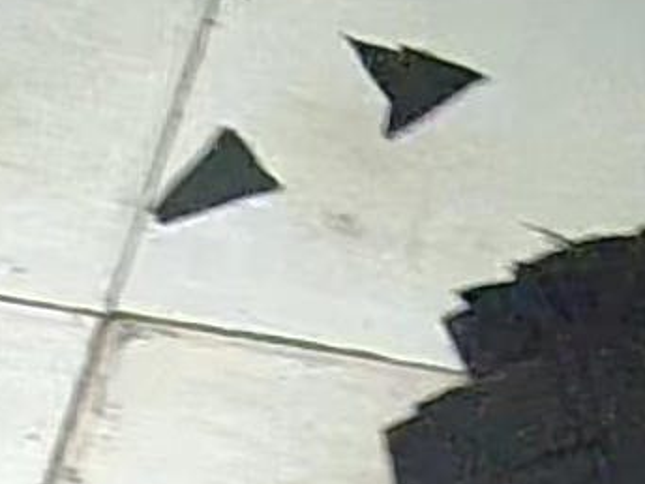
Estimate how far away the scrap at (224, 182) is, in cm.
60.9
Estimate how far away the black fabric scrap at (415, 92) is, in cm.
64.3
